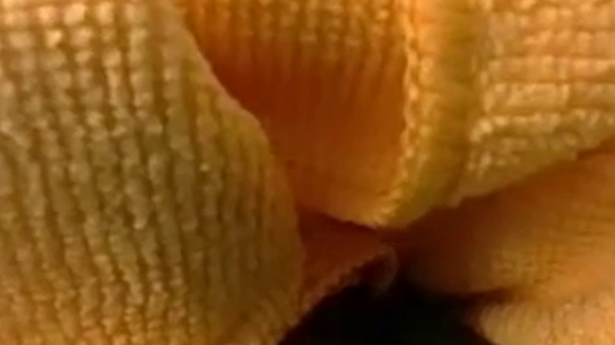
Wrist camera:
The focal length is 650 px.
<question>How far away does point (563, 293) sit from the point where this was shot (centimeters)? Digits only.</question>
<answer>7.5</answer>
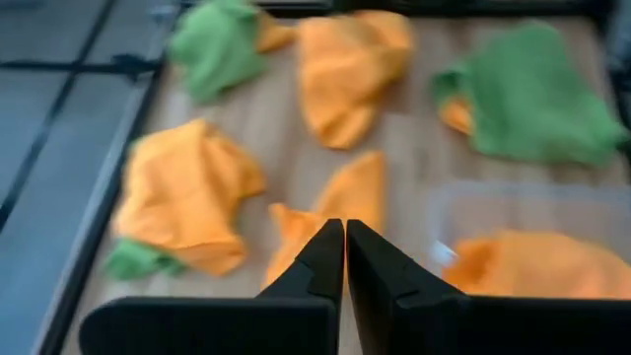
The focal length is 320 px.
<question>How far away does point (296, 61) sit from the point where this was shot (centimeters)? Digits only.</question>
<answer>56.3</answer>
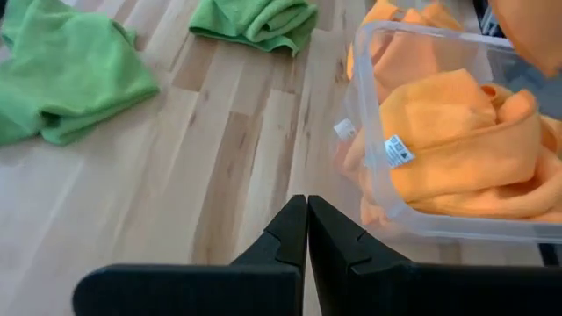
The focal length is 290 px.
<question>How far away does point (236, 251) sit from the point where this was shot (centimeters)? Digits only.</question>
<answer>29.0</answer>
